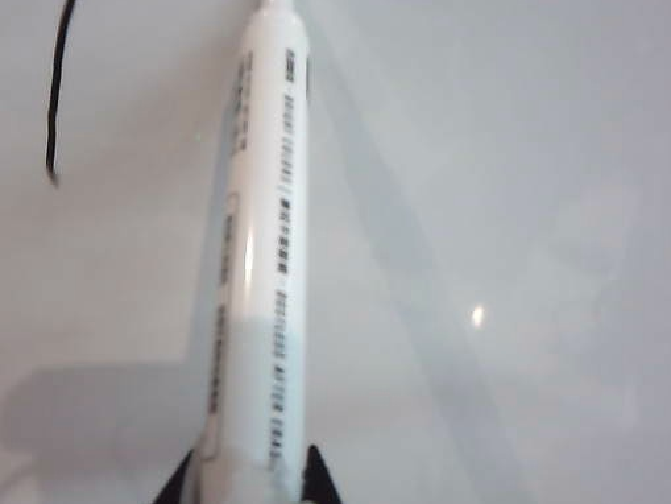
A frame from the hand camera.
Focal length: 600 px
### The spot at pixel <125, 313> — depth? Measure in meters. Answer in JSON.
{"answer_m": 0.198}

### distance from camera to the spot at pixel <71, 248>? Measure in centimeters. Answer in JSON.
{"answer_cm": 19.5}

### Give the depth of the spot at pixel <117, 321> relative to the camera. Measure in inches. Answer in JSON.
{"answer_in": 7.9}

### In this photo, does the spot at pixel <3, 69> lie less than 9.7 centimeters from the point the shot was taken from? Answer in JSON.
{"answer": false}

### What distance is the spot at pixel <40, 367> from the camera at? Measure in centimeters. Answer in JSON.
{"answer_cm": 21.2}

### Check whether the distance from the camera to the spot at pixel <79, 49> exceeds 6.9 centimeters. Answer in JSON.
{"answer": true}

